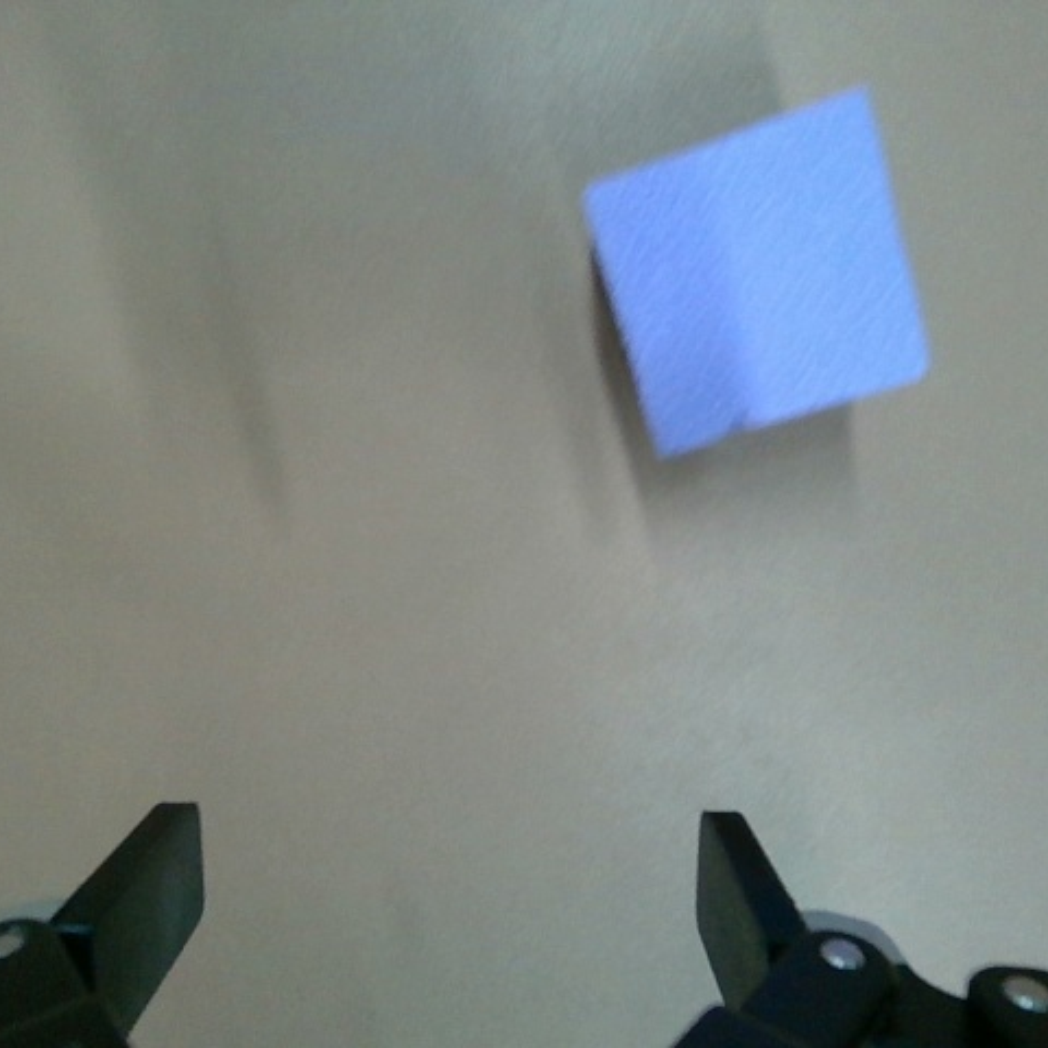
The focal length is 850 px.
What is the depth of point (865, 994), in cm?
9.7
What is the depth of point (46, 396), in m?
0.262
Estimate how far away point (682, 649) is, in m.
0.256
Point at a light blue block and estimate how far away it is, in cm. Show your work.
Pixel: (752, 260)
Opposite edges: (617, 318), (898, 231)
Size in the image = √((898 - 617)² + (318 - 231)²) = 294 px
Real size ≈ 5.9 cm
Distance = focal length × real size / size in the image = 850 × 5.9 / 294 = 17.1 cm
